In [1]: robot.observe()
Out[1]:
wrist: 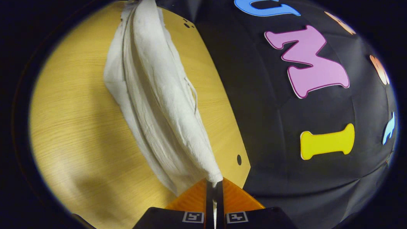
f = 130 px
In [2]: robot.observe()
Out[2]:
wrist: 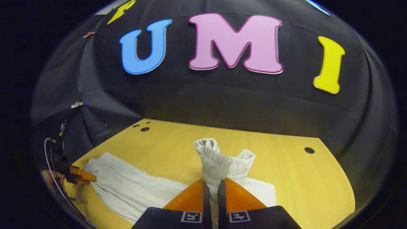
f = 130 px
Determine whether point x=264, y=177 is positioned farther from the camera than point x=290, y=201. Yep.
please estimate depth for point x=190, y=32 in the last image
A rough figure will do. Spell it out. Four hundred twenty-two millimetres.
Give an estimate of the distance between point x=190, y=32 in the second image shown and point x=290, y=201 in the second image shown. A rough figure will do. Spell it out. Seven hundred fifty-six millimetres.
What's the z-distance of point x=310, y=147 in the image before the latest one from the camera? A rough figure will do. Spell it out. Three hundred ninety-four millimetres.
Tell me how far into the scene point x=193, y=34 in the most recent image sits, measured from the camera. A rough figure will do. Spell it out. Four hundred thirty millimetres.
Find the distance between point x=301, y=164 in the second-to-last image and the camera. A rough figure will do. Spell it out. Four hundred twenty-eight millimetres.
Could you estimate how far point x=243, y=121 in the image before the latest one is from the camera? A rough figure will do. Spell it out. Six hundred sixteen millimetres.
